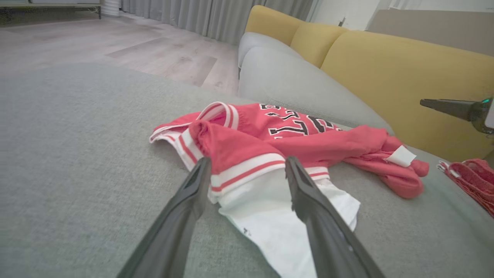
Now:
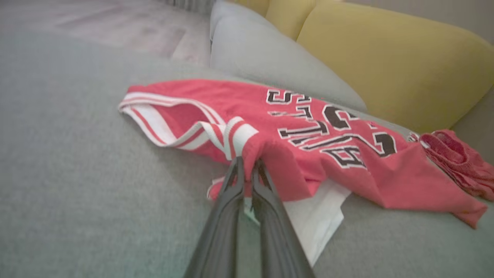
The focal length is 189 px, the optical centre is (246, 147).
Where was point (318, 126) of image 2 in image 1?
moved
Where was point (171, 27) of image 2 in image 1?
[204, 56]
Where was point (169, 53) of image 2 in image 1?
[201, 79]
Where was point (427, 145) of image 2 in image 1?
[458, 175]
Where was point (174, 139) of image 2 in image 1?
hidden
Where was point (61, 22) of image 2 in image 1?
[111, 52]
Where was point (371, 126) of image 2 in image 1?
moved
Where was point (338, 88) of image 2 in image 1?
[364, 115]
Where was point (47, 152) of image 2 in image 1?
[128, 164]
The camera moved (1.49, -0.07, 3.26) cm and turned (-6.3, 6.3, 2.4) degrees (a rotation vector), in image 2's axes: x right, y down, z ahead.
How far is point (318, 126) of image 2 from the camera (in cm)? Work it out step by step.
In image 1: it moved, so can't triangulate
Estimated depth ≈ 21.2 cm
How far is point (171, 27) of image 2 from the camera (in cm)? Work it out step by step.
In image 1: (204, 56)
Lens distortion: small
With the camera's turn undone = (204, 56) rotated by (6.3, -6.3, -2.4) degrees = (173, 28)
Parallax in x = 173 - 171 = 2 px, too small to triangulate
Estimated depth ≈ 185.5 cm
